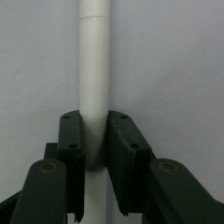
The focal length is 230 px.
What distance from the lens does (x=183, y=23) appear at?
110mm

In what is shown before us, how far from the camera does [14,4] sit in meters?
0.104

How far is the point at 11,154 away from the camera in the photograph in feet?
0.372

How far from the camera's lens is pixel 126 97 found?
0.372ft

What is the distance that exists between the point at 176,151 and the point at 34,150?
0.070 m

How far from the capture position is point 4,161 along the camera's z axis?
0.114 meters

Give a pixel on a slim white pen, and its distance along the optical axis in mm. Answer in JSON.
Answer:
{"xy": [94, 66], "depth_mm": 86}

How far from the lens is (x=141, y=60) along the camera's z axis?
0.366 feet

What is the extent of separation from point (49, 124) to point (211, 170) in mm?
82

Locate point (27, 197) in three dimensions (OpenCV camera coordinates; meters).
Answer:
(-0.020, 0.021, 0.053)

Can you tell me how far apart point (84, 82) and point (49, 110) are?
33mm

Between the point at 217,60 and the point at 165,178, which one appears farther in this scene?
the point at 217,60

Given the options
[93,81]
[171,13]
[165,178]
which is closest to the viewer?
[165,178]

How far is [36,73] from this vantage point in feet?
0.357

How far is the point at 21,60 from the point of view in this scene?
107 mm

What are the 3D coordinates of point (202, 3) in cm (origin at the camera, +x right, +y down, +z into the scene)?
(3.9, -4.7, 11.0)

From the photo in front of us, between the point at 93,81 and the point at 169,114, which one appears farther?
the point at 169,114

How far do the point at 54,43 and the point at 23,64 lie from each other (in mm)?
18
